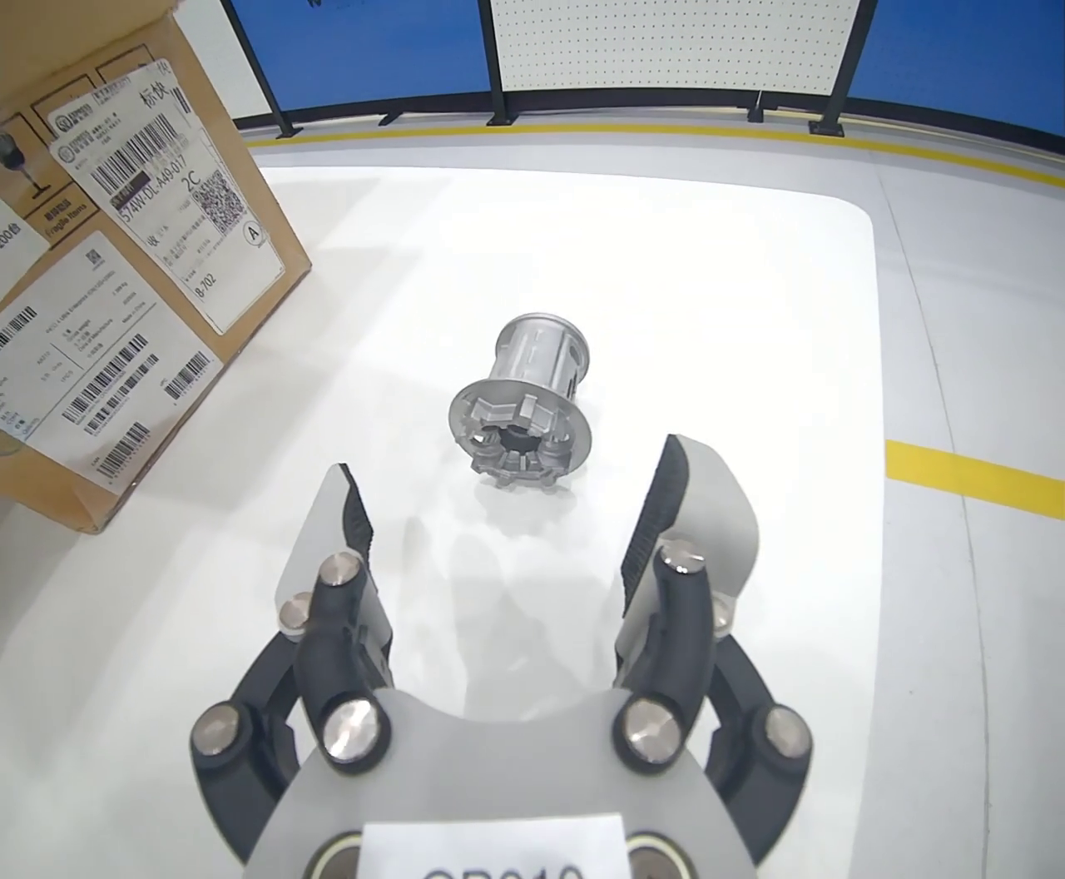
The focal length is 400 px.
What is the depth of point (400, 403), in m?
0.223
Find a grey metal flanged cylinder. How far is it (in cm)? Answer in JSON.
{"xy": [519, 422], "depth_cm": 14.9}
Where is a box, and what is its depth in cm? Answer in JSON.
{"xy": [150, 248], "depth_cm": 19.7}
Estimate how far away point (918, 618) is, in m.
0.630
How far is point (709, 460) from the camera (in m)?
0.093
